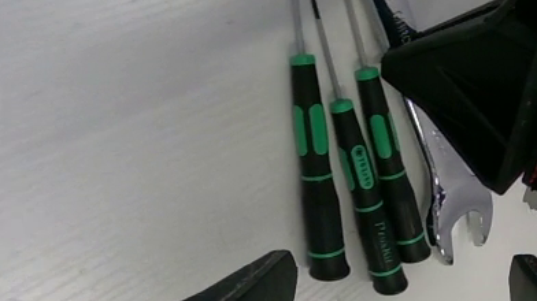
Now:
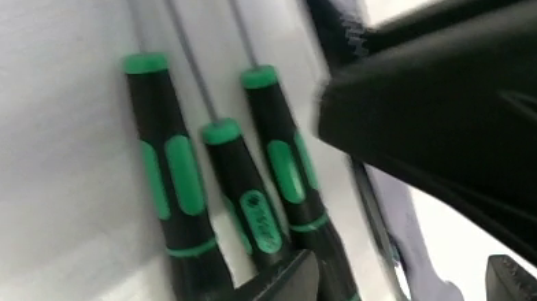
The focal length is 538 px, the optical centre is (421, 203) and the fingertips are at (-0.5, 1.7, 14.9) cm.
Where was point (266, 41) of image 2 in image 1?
[372, 52]
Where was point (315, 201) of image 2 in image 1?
[397, 159]
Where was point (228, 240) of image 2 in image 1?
[338, 177]
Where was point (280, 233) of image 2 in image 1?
[373, 177]
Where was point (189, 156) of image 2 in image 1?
[322, 118]
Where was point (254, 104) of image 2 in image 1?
[361, 90]
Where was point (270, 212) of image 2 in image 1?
[368, 161]
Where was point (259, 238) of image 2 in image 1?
[360, 178]
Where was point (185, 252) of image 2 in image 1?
[313, 178]
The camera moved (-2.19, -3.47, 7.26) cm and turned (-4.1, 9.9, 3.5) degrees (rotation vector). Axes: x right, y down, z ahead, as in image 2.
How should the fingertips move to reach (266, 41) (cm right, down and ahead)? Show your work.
In image 1: (372, 52)
Lens distortion: small
Corrected for the turn = (372, 52) rotated by (4.1, -9.9, -3.5) degrees = (262, 10)
Disparity in y = 10 - 41 = -31 px
Pixels from centre = 10 - 203 = -193 px
Depth = (focal length * move down - pixels from centre * move ahead) / disparity = (538 * (-3.47) - (-193) * 7.26) / (-31) = (-1866.86 - (-1401.18)) / (-31) = -465.68 / (-31) = 15.0 cm
Right of the camera = (x - centre x) * depth / focal length = (266 - 421) * 15.0 / 538 = -4.3 cm
Down from the camera = (y - centre y) * depth / focal length = (41 - 203) * 15.0 / 538 = -4.5 cm
From the fingertips = (right, down, depth) - fingertips = (-4.3, -4.5, 15.0) - (-0.5, 1.7, 14.9) = (-3.8, -6.2, 0.1) cm
Between the fingers? no
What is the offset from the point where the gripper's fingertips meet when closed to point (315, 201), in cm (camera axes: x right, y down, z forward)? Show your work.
In image 1: (397, 159)
Lens distortion: small
Corrected for the turn = (397, 159) rotated by (4.1, -9.9, -3.5) degrees = (298, 123)
Disparity in y = 123 - 201 = -78 px
Pixels from centre = 123 - 203 = -80 px
Depth = (focal length * move down - pixels from centre * move ahead) / disparity = (538 * (-3.47) - (-80) * 7.26) / (-78) = (-1866.86 - (-580.8)) / (-78) = -1286.06 / (-78) = 16.5 cm
Right of the camera = (x - centre x) * depth / focal length = (315 - 421) * 16.5 / 538 = -3.3 cm
Down from the camera = (y - centre y) * depth / focal length = (201 - 203) * 16.5 / 538 = -0.1 cm
From the fingertips = (right, down, depth) - fingertips = (-3.3, -0.1, 16.5) - (-0.5, 1.7, 14.9) = (-2.8, -1.8, 1.6) cm
Between the fingers? no
